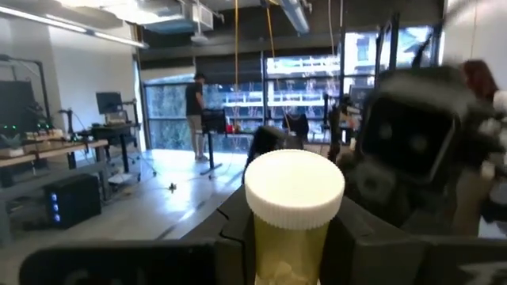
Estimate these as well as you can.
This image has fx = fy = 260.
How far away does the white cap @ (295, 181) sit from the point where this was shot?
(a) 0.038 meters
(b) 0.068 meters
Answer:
b
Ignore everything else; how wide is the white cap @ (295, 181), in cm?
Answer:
2.5 centimeters
